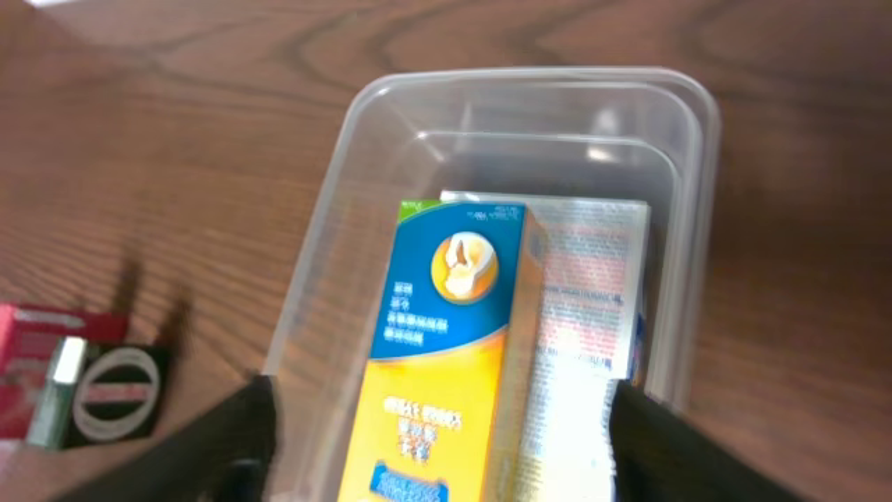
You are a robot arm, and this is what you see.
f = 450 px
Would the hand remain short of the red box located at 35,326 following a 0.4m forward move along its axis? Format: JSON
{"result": false}
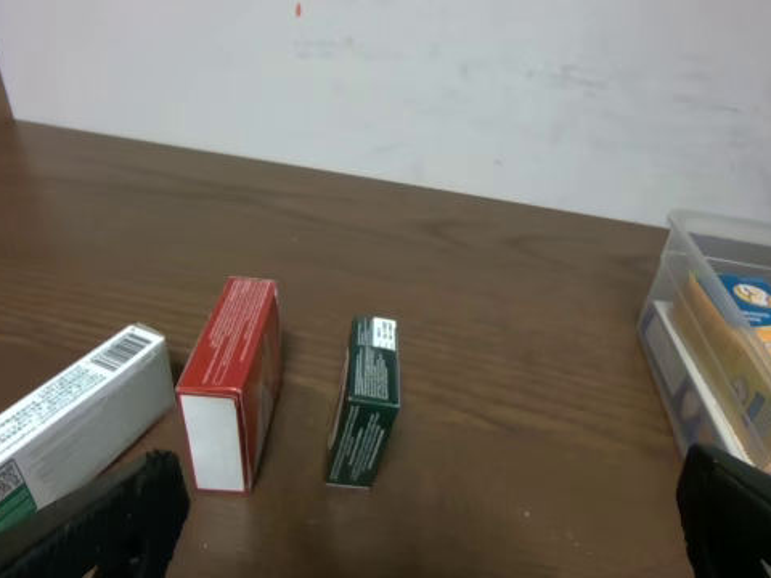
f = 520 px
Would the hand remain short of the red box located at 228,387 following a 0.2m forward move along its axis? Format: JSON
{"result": false}
